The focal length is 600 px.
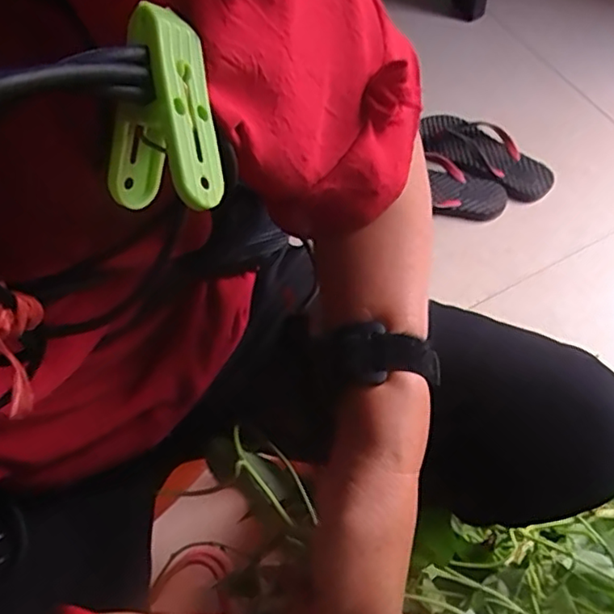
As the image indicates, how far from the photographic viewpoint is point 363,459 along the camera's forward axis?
0.306 metres

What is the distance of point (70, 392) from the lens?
398 millimetres

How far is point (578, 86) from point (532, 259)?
479mm

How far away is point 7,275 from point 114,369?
0.181 m

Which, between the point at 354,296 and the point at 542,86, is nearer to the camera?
the point at 354,296

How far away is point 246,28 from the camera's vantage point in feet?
0.608

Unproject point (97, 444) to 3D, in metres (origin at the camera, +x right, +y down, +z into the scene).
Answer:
(-0.146, 0.096, 0.414)

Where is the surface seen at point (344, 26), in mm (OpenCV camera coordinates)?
(17, -130, 279)

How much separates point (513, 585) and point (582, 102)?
1060 mm

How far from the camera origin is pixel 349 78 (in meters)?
0.299

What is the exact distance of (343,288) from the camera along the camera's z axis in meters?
0.350

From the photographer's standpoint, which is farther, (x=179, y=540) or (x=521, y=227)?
(x=521, y=227)

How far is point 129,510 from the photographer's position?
0.526 metres

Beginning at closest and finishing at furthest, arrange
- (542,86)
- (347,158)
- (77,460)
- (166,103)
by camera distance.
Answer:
1. (166,103)
2. (347,158)
3. (77,460)
4. (542,86)

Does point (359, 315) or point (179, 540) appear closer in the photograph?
point (359, 315)

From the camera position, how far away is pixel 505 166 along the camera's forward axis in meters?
1.159

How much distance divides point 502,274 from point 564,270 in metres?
0.109

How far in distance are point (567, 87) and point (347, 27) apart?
3.991ft

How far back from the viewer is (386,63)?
0.320 m

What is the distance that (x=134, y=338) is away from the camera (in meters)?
0.415

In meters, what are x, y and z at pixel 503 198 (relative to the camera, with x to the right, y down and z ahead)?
(0.373, -0.205, 1.129)

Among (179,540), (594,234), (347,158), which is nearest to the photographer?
(347,158)

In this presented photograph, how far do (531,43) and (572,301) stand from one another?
2.370 feet
